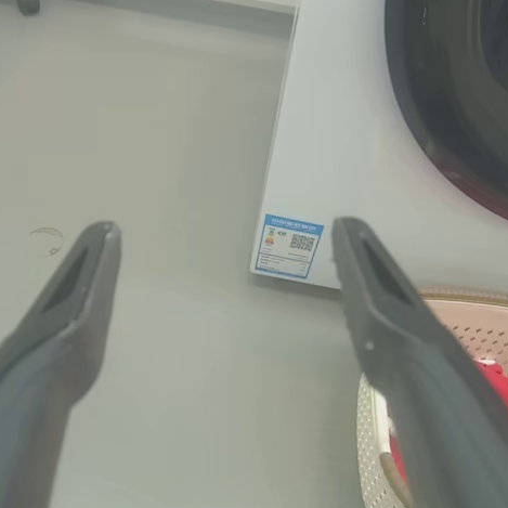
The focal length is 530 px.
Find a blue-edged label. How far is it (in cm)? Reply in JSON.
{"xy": [291, 235], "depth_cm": 61.7}
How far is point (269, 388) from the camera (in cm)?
60.5
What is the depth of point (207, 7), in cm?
117.6
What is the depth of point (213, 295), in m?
0.688
